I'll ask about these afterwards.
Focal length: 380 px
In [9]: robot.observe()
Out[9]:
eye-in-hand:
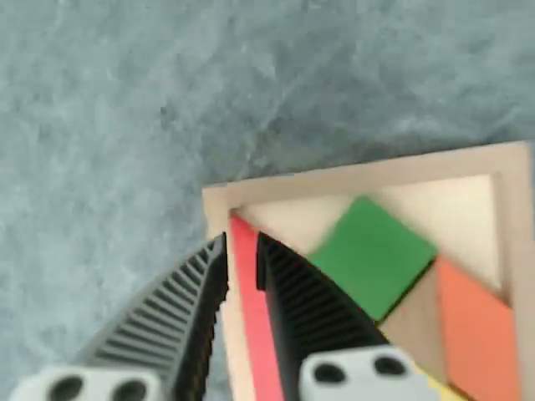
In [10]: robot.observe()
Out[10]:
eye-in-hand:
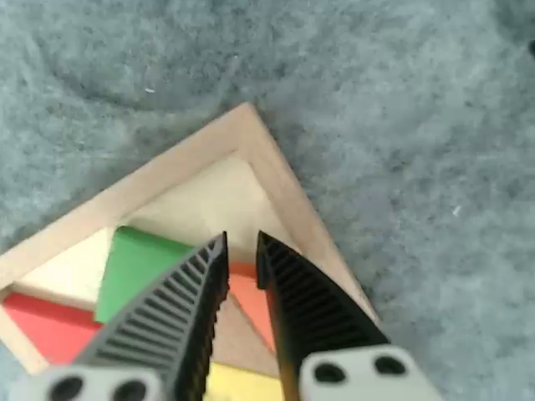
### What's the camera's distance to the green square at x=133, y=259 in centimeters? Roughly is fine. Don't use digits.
Thirteen centimetres.

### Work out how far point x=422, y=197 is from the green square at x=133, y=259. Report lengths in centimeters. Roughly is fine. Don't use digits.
Ten centimetres.

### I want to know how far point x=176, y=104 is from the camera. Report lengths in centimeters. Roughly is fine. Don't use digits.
Twelve centimetres.

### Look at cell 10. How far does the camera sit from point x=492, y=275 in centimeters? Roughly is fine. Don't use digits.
Thirteen centimetres.

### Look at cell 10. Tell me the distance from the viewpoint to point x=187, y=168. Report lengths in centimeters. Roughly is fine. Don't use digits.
Twelve centimetres.

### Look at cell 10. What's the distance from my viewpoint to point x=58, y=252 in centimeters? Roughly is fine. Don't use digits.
Thirteen centimetres.

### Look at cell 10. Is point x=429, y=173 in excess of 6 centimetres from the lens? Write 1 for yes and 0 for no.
1

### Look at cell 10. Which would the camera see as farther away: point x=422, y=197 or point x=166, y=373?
Point x=422, y=197.

